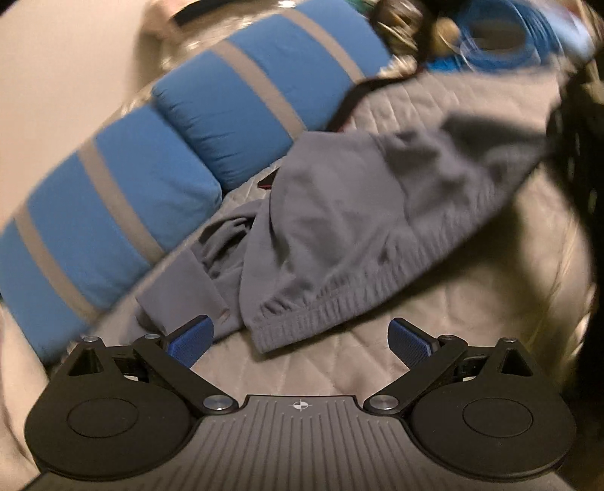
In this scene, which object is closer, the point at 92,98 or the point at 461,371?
the point at 461,371

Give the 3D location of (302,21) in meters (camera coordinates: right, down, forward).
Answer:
(0.008, -0.561, 0.503)

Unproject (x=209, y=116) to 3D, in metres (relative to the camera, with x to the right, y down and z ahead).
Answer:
(-0.186, -0.283, 0.507)

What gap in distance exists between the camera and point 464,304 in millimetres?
192

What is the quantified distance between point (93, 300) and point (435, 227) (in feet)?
2.08

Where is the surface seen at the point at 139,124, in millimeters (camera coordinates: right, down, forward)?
(-333, -268, 466)

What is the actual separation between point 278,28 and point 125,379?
715mm

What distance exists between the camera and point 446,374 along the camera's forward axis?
2.85 inches

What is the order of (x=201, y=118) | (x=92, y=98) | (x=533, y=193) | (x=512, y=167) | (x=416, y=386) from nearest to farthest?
(x=416, y=386) → (x=512, y=167) → (x=533, y=193) → (x=201, y=118) → (x=92, y=98)

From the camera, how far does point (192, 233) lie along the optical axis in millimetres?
542

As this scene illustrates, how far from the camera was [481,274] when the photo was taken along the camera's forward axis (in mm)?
203

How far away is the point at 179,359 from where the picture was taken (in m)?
0.10

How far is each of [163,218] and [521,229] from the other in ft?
1.90

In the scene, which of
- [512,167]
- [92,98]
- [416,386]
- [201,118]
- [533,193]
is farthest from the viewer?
[92,98]

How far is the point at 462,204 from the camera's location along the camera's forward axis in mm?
216

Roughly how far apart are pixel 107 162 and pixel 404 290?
56.8 centimetres

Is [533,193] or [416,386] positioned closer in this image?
[416,386]

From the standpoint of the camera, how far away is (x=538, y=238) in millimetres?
199

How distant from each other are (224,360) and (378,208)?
0.21 metres

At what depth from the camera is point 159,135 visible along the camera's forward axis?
18.96 inches

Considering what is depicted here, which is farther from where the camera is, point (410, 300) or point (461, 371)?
point (410, 300)

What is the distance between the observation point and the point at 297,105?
534mm

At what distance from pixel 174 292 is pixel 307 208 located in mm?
178
